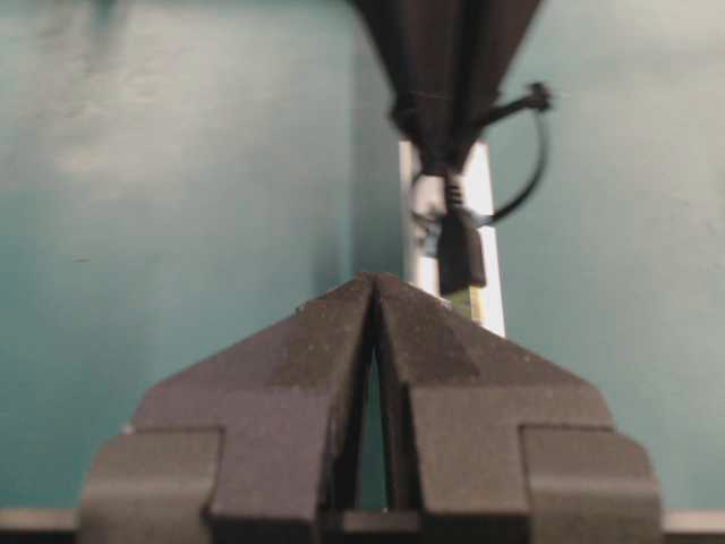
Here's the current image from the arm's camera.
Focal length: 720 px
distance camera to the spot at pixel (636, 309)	28.8 cm
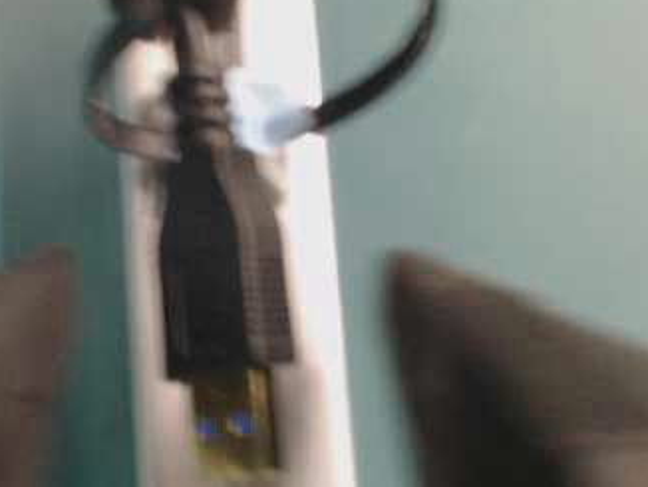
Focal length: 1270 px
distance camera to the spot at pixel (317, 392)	18.1 cm
